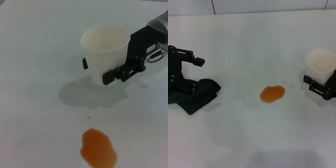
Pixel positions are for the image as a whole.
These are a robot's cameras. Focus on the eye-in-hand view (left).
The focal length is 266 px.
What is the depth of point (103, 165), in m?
0.373
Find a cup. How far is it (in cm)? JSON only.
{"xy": [105, 54], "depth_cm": 39.7}
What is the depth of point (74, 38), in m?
0.652
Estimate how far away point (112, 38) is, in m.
0.433
